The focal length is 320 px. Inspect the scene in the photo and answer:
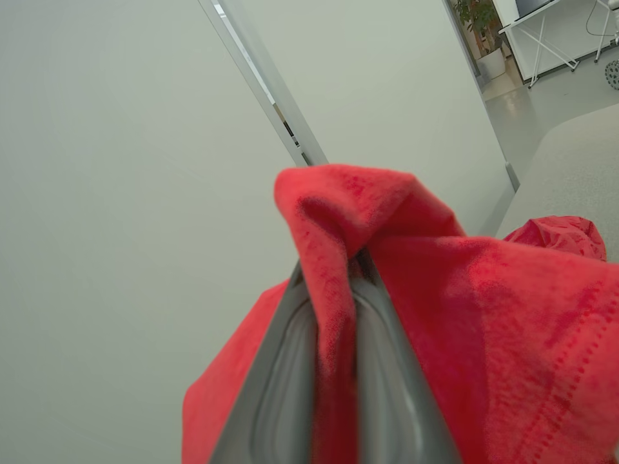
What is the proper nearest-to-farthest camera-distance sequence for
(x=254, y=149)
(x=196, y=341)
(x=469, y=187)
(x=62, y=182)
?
(x=62, y=182) < (x=196, y=341) < (x=254, y=149) < (x=469, y=187)

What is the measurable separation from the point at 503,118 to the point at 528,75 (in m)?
0.958

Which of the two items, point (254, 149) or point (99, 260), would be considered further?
point (254, 149)

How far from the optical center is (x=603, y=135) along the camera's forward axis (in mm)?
787

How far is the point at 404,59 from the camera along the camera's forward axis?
3.142 feet

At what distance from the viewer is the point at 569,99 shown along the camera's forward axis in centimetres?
220.4

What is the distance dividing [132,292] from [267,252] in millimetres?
247

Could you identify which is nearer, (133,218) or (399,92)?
(133,218)

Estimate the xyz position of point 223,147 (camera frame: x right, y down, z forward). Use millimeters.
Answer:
(-161, -160, 608)

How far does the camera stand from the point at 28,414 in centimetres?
40.2

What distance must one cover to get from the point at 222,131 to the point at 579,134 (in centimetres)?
102.8

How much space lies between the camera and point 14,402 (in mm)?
395

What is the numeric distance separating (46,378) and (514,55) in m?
4.246

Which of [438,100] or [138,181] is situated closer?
[138,181]

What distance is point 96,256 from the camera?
47.0 cm

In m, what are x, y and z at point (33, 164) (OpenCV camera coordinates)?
(-0.381, -0.093, 0.437)

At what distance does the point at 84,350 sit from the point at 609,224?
0.890m

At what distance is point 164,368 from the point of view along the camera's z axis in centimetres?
50.7

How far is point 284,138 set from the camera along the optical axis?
688 mm

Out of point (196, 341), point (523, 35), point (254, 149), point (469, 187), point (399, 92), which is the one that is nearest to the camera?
point (196, 341)

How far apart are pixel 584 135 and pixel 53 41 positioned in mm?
1253

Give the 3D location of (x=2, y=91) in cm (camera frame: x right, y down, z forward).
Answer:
(-41.6, -19.0, 42.4)

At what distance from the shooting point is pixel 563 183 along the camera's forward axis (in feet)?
2.334
